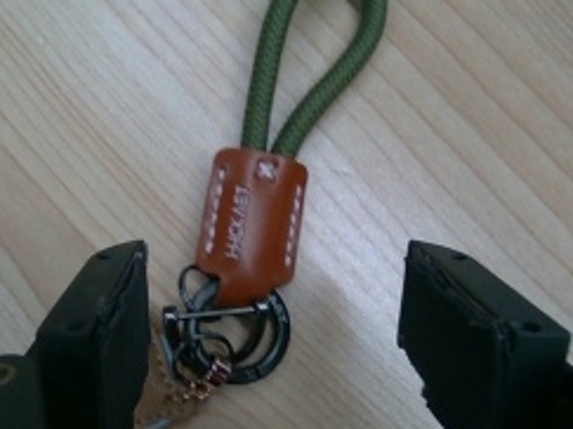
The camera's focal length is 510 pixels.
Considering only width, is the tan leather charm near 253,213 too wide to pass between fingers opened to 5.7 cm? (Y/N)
N

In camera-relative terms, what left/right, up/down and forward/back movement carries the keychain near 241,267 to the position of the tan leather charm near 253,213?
right 0.3 cm / up 1.4 cm / forward 0.2 cm

